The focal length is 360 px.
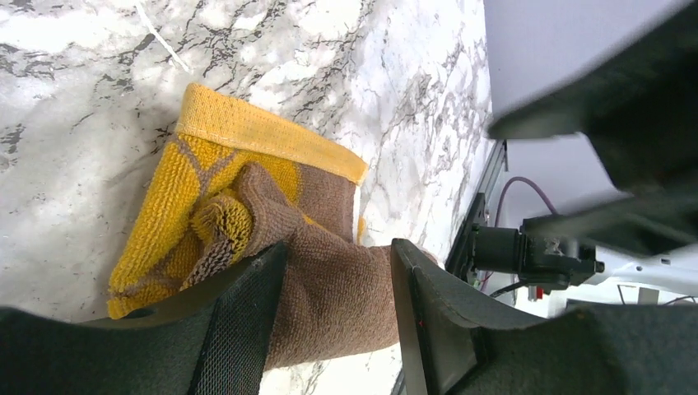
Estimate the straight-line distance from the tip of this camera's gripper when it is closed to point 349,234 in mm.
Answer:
49

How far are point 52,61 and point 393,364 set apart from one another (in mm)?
303

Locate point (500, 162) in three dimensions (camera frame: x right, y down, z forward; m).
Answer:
(0.290, -0.078, 0.700)

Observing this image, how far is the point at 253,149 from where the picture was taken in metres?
0.133

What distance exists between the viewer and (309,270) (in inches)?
5.81

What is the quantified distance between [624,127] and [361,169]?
136mm

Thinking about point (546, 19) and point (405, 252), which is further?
point (546, 19)

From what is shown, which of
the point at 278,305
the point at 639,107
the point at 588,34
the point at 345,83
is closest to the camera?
the point at 278,305

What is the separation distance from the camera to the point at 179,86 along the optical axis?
132mm

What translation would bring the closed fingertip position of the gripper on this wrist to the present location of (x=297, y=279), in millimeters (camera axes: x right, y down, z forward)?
(-15, 13, -4)

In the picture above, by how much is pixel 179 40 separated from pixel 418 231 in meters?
0.267

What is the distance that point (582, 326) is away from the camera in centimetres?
3.4

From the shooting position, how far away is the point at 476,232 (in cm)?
48.8

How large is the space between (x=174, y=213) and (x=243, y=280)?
0.035 m

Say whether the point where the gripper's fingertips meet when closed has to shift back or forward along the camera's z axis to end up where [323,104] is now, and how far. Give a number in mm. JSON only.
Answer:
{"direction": "forward", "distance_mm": 60}

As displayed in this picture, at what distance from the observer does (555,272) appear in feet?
1.376

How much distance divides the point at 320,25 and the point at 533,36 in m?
0.521

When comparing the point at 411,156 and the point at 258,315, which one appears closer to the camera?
the point at 258,315

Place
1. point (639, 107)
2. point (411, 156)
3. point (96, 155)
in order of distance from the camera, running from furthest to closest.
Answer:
1. point (411, 156)
2. point (639, 107)
3. point (96, 155)

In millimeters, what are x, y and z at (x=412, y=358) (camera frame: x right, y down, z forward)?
(18, 45, 103)

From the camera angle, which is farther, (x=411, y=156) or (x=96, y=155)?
(x=411, y=156)

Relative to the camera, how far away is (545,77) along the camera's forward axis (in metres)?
0.611

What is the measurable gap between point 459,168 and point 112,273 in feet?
1.395

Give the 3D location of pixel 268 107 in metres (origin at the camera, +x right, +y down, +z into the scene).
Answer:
(-0.040, -0.046, 0.172)

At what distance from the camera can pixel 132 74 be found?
11.8 centimetres

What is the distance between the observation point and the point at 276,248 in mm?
133

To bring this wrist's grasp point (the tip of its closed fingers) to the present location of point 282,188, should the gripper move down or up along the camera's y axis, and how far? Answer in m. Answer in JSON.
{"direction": "up", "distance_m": 0.024}
